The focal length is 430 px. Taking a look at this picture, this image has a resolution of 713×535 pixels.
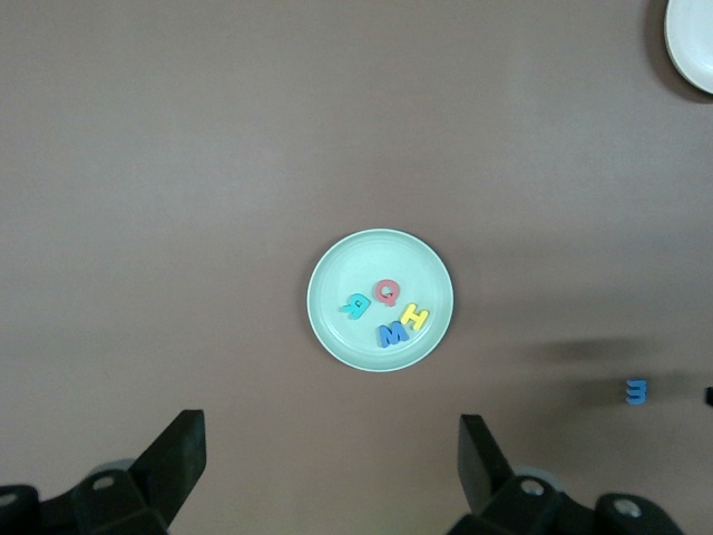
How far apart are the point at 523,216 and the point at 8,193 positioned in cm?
71.3

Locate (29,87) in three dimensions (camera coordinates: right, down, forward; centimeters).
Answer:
(-44.0, -24.6, 57.1)

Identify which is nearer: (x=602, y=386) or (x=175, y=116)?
(x=175, y=116)

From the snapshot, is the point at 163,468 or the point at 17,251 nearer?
the point at 163,468

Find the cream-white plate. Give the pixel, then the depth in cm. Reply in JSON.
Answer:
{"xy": [693, 38], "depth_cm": 55.3}

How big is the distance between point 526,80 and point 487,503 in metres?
0.590

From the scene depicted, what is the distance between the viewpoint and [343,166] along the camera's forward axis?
1.927 feet

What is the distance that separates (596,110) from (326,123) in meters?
0.363

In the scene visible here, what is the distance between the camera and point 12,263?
607 millimetres

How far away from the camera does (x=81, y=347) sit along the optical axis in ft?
2.053

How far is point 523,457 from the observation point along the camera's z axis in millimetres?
652

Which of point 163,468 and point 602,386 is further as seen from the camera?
point 602,386

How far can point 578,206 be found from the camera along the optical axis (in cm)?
59.6

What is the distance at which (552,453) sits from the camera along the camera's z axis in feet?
2.137

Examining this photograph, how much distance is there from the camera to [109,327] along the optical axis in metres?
0.621

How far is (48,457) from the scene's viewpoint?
652 millimetres

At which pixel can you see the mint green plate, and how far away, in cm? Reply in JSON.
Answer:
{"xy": [369, 258], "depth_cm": 60.1}

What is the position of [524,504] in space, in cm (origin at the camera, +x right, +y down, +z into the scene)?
(3.8, 5.3, 9.9)

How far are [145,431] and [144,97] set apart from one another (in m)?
0.481
